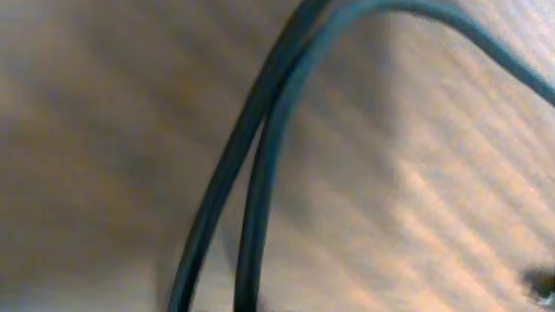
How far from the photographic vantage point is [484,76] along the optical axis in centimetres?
16.5

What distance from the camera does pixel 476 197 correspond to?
6.80 inches

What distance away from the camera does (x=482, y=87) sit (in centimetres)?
16.6

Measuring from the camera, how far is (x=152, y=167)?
113mm

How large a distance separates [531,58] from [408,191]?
68 millimetres

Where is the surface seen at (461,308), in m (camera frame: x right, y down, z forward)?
(0.065, 0.054, 0.177)

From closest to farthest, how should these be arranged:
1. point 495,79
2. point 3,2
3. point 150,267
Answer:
point 3,2, point 150,267, point 495,79

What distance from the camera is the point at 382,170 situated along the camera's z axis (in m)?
0.149

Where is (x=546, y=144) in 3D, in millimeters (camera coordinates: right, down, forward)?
(99, -4, 188)

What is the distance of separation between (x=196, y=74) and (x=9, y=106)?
41 millimetres

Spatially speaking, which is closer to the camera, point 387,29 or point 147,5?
point 147,5

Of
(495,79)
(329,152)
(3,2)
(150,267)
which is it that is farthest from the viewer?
(495,79)

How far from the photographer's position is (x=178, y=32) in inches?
4.39

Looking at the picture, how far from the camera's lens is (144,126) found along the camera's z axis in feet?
0.363

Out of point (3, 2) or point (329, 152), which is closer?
point (3, 2)

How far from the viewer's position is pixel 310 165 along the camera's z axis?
5.33 inches

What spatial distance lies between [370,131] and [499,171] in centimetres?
6.1

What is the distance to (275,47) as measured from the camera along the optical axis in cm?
12.4

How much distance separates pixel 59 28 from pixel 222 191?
0.169ft

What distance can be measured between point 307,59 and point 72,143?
0.060m

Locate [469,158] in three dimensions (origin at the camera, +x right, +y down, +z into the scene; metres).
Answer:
(0.064, 0.001, 0.168)

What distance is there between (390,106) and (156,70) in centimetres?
7.1

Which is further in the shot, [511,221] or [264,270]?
[511,221]
